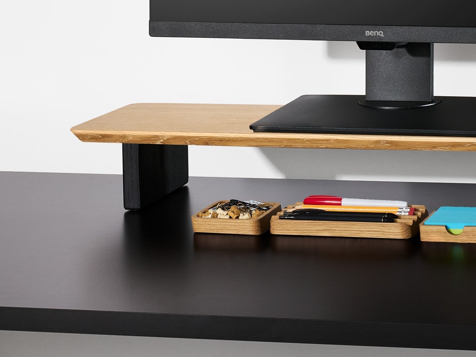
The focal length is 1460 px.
How far into the scene is the wooden desk shelf, counting from the camera? Give it in cm. Answer in a sentence. -> The wooden desk shelf lies at roughly 194 cm from the camera.
Measure longest side of the red marker. Give it in cm. Answer in a sentence. -> Judging from the image, the red marker is about 13 cm long.
How far does the blue sticky note located at (463, 216) sit from the long wooden pen tray located at (349, 227)? Give it in cm. Answer in a sentence. -> The estimated distance from the blue sticky note located at (463, 216) to the long wooden pen tray located at (349, 227) is 14 cm.
